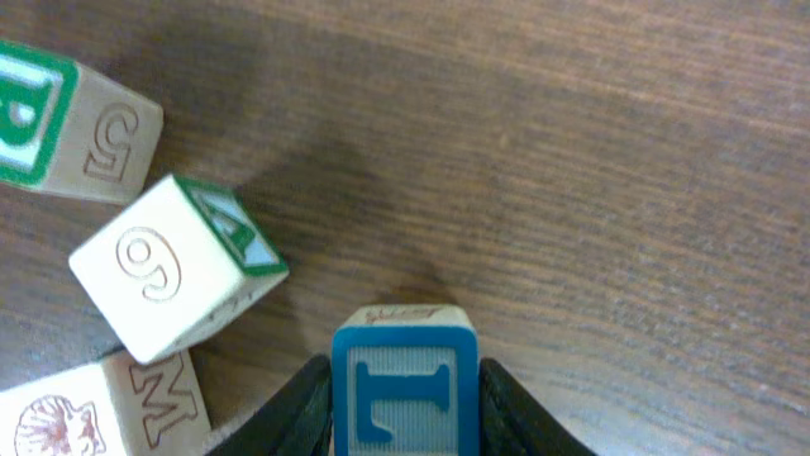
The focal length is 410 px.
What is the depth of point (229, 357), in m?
0.12
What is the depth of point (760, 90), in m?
0.11
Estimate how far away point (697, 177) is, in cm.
11.3
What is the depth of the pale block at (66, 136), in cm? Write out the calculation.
True size ≈ 3.0 cm
Opposite edges: (50, 192), (86, 67)
Apparent size = sqrt((86 - 50)^2 + (192 - 67)^2) = 130 px
Distance from the camera = focal length * true size / apparent size = 410 * 3.0 / 130 = 9.5 cm
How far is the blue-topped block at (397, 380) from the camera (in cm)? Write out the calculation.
True size ≈ 3.0 cm
Opposite edges: (333, 380), (477, 380)
Apparent size = 477 - 333 = 144 px
Distance from the camera = focal length * true size / apparent size = 410 * 3.0 / 144 = 8.5 cm
